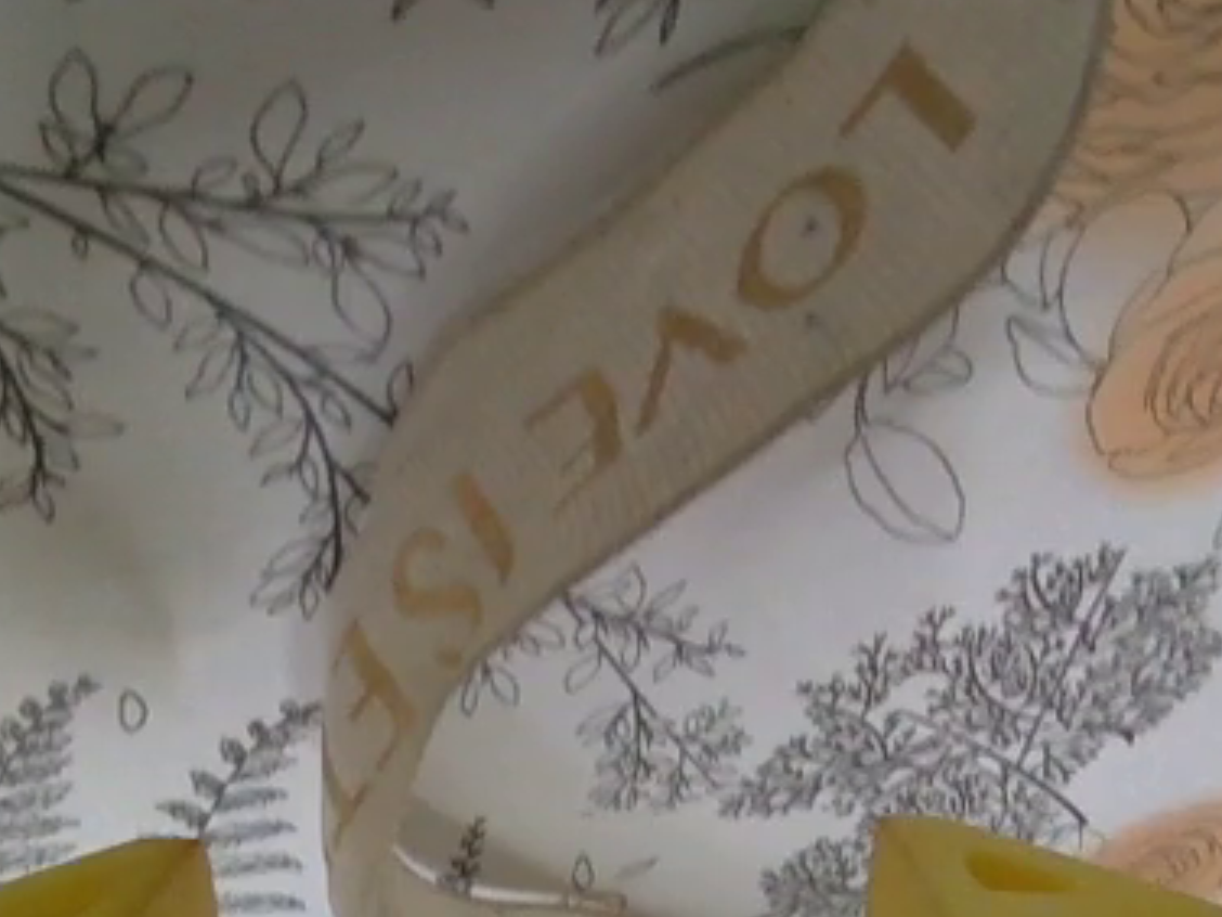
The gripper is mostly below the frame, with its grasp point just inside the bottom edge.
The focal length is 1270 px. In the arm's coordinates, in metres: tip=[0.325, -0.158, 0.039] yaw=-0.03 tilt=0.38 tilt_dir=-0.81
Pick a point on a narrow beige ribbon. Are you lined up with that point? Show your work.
Narrow beige ribbon: at (856, 196)
Spot straight below the gripper: (452, 640)
Gap right in the picture ~ 0.023 m
Gap up in the picture ~ 0.049 m
Picture right, in the arm's axes = (cos(yaw), sin(yaw)) = (cos(-0.03), sin(-0.03)) = (1.000, -0.030)
Picture up, in the arm's axes = (-sin(yaw), cos(yaw)) = (0.030, 1.000)
Move = gap right * picture right + gap up * picture up = 0.023 * (1.000, -0.030) + 0.049 * (0.030, 1.000) = (0.024, 0.048) m
Target = tip + move = (0.325, -0.158) + (0.024, 0.048) = (0.349, -0.110) m
Length of the move = sqrt(0.024**2 + 0.048**2) = 0.054 m
Lined up (within 0.02 m)? 0.054 >= 0.02, so no
